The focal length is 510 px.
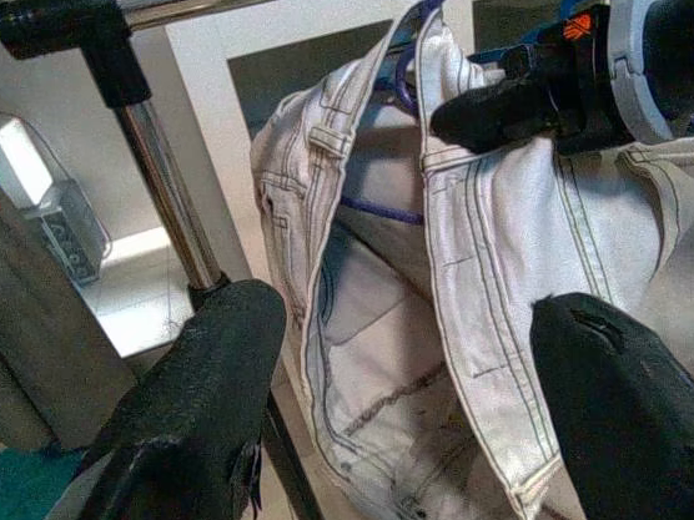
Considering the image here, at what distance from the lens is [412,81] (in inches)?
11.57

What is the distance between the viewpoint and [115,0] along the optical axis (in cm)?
24.3

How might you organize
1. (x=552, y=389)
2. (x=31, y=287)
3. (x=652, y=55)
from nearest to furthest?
(x=552, y=389) → (x=652, y=55) → (x=31, y=287)

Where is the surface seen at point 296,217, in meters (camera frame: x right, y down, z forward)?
(-0.031, -0.026, 0.320)

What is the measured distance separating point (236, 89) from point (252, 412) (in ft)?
2.23

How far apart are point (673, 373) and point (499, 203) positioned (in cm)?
18.6

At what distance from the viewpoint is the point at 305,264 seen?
0.32 meters

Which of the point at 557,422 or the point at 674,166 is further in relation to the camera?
the point at 674,166

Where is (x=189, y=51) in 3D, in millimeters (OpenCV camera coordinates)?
(-194, -257, 637)

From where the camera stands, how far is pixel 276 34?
65.5 cm

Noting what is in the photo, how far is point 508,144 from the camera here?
0.25m

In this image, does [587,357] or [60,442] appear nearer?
[587,357]

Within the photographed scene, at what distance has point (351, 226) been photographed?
358mm

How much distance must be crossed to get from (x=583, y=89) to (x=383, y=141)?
13.2cm

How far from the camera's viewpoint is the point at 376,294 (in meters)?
0.37

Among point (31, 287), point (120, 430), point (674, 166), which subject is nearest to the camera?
point (120, 430)

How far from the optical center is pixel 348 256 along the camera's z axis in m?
0.37

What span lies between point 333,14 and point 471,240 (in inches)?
20.43

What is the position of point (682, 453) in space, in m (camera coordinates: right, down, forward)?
(0.040, 0.023, 0.059)

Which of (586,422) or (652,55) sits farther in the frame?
(652,55)

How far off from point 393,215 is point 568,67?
0.459ft

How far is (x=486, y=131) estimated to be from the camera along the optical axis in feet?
0.82

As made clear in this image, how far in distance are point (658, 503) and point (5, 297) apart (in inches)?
43.54
